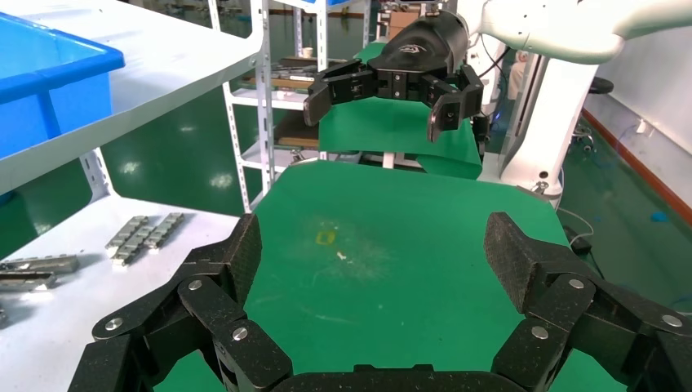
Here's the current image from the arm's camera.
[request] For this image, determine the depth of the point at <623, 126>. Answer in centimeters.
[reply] 356.1 cm
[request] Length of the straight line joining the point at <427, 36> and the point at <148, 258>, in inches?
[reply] 27.3 in
